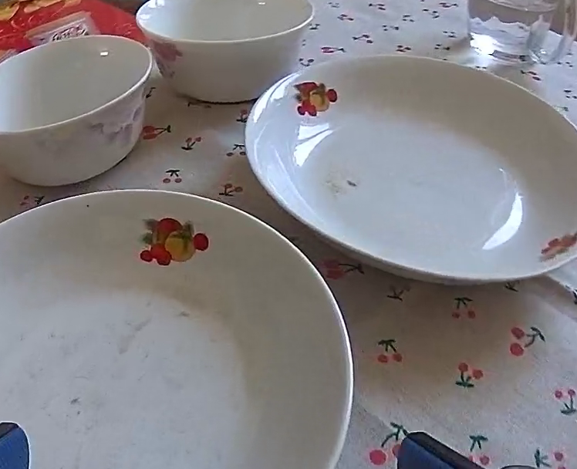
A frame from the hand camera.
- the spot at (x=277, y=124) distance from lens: 11.7 inches
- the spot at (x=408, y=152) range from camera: 12.6 inches
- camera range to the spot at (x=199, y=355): 8.6 inches
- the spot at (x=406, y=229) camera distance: 10.8 inches
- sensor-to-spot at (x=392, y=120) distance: 13.2 inches
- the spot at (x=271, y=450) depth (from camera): 7.0 inches
